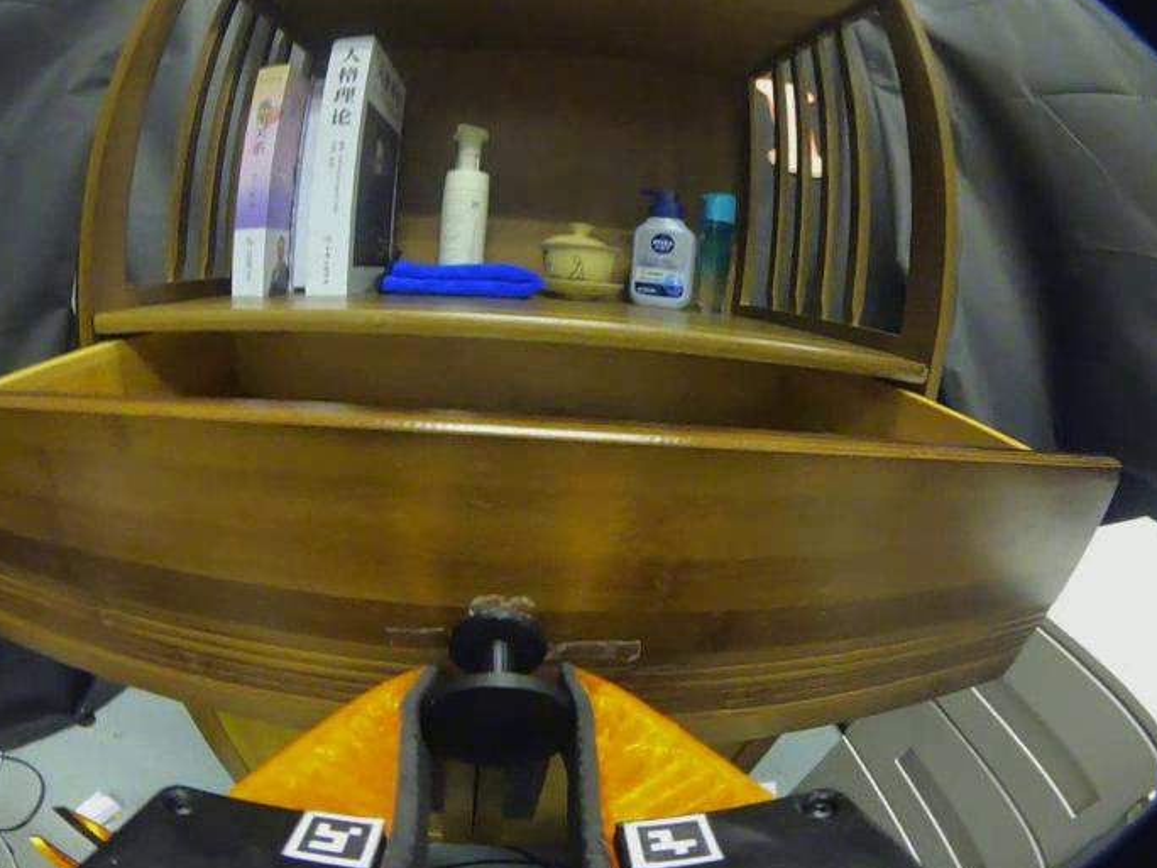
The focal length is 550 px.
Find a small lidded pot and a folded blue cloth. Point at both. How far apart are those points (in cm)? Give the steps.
Small lidded pot: pixel (582, 261), depth ≈ 46.9 cm
Folded blue cloth: pixel (460, 281), depth ≈ 43.2 cm
Difference in the image plane ≈ 11.2 cm
Depth difference = 46.9 − 43.2 = 3.7 cm
Straight-line distance = √(difference in the image plane² + depth difference²) = √(11.2² + 3.7²) = 11.8 cm
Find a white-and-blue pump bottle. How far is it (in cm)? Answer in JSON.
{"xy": [663, 254], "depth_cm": 48.7}
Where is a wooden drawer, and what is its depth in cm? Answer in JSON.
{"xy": [501, 535], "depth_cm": 13.3}
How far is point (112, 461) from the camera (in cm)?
12.5
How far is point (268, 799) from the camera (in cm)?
7.1
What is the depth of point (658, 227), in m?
0.480
